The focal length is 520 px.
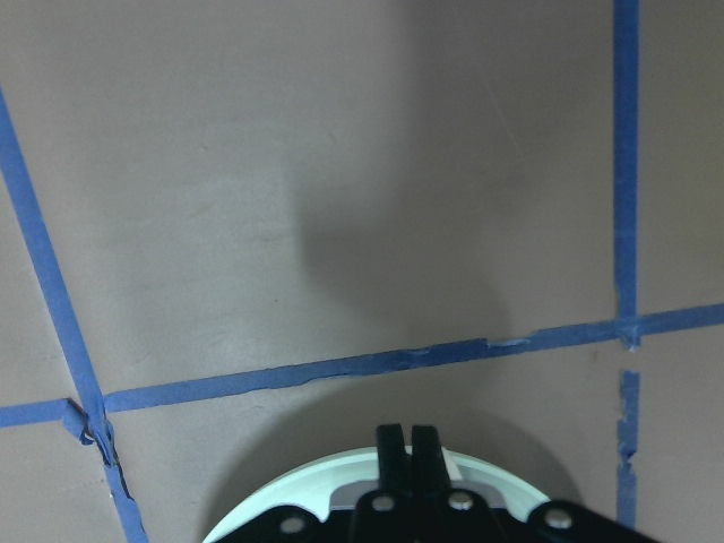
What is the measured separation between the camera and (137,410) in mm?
233

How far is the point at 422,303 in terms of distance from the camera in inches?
8.81

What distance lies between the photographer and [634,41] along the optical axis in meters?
0.196

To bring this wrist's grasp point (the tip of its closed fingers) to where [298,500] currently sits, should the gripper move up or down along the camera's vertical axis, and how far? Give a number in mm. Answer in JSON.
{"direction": "down", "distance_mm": 34}

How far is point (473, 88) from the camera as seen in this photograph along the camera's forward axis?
0.653ft

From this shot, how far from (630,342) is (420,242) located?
106 mm

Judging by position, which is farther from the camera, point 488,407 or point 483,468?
point 488,407

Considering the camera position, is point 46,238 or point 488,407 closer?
point 46,238

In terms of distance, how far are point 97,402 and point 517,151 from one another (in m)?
0.207

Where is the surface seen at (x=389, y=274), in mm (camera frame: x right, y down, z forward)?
(10, 0, 219)

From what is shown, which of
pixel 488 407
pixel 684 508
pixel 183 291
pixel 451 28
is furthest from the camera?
pixel 684 508

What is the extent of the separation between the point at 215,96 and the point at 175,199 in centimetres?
4.3

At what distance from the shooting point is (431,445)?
144 millimetres

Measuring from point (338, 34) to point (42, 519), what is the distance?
0.836 ft

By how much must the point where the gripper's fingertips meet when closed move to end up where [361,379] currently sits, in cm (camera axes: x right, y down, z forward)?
(-1.4, -1.0, 7.2)

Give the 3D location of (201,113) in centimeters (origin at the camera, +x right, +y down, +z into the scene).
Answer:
(-6.1, -6.0, 19.8)

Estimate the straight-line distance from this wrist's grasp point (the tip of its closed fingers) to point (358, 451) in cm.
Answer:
5.6

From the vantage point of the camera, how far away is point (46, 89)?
0.633ft

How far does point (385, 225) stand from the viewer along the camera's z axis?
213mm

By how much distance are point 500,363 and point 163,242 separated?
0.500ft

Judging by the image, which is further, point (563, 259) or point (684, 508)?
point (684, 508)

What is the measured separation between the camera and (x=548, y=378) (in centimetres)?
23.6

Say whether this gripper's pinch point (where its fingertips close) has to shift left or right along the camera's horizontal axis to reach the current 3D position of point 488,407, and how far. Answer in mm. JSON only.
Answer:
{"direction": "right", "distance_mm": 44}

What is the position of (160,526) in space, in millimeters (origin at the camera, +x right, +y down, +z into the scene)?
(-98, 121, 251)

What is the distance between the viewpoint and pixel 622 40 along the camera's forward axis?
7.71 inches

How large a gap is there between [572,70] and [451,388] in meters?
0.140

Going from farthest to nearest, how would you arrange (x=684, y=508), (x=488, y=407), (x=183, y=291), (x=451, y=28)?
(x=684, y=508) > (x=488, y=407) > (x=183, y=291) > (x=451, y=28)
